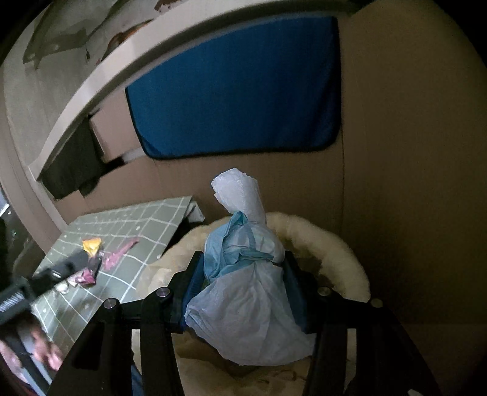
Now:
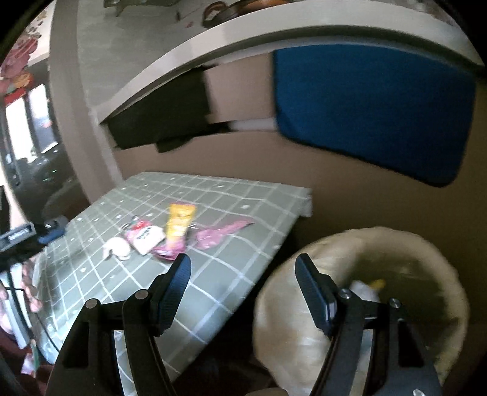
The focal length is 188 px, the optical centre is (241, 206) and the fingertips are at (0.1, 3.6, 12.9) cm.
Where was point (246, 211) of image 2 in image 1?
[137, 232]
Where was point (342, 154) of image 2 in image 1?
[201, 156]
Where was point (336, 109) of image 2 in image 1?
[180, 119]
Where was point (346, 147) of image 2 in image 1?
[199, 149]
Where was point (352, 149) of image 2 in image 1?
[207, 148]
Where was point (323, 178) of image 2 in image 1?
[199, 182]
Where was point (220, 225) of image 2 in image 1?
[119, 249]
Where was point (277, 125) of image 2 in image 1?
[144, 150]
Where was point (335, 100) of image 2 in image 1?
[177, 111]
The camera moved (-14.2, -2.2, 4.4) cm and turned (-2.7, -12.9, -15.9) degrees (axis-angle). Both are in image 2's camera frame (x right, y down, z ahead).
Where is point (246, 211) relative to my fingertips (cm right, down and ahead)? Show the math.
In image 1: (137, 232)
Lens distortion: too large to triangulate
Estimated depth ≈ 32.8 cm
Right of the camera = (x - centre x) × depth / focal length = (246 - 241) × 32.8 / 188 = 0.9 cm
Down from the camera = (y - centre y) × depth / focal length = (211 - 206) × 32.8 / 188 = 0.9 cm
Offset = (right, down, depth) - fingertips = (0.9, 0.9, 32.8) - (0.1, 3.6, 12.9) = (0.8, -2.7, 19.9) cm
If I closed now, would that point be between the fingertips? no
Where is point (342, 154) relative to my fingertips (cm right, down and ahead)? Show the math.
In image 1: (201, 156)
Lens distortion: too large to triangulate
Estimated depth ≈ 28.3 cm
Right of the camera ≈ 17.6 cm
Down from the camera ≈ -8.9 cm
Offset = (right, down, depth) - fingertips = (17.6, -8.9, 28.3) - (0.1, 3.6, 12.9) = (17.5, -12.5, 15.4) cm
If I closed now, would that point be between the fingertips? no
